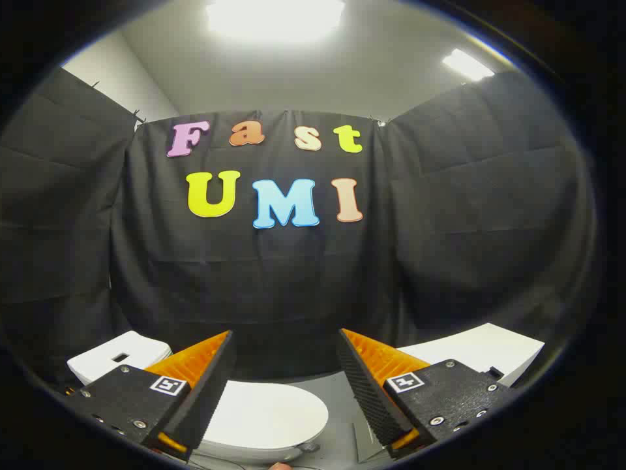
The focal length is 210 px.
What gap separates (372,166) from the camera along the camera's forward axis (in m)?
1.397

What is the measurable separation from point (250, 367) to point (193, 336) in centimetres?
38.1

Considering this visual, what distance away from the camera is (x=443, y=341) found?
0.469m

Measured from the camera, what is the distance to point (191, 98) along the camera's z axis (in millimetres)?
2216

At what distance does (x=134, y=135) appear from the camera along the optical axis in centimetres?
104.1

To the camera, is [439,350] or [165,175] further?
[165,175]

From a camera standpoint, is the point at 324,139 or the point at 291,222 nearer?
the point at 291,222

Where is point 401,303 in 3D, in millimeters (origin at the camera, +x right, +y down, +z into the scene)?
(514, 438, 1090)

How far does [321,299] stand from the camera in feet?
3.666

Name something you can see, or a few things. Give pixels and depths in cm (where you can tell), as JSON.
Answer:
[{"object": "black cloth wall", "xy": [270, 281], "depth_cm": 106.6}, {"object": "white cistern", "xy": [117, 359]}, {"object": "white toilet lid", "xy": [265, 414]}]

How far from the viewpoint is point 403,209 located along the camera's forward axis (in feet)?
3.858

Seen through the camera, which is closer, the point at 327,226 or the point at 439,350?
the point at 439,350

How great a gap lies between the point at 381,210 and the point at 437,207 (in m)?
0.401

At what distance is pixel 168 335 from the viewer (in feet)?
2.829

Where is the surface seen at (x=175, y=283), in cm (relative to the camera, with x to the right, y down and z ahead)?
(-72.3, 29.4, 93.9)

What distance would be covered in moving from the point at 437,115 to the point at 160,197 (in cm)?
173.8

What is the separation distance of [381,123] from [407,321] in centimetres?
173.6

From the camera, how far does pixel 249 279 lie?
1041 millimetres
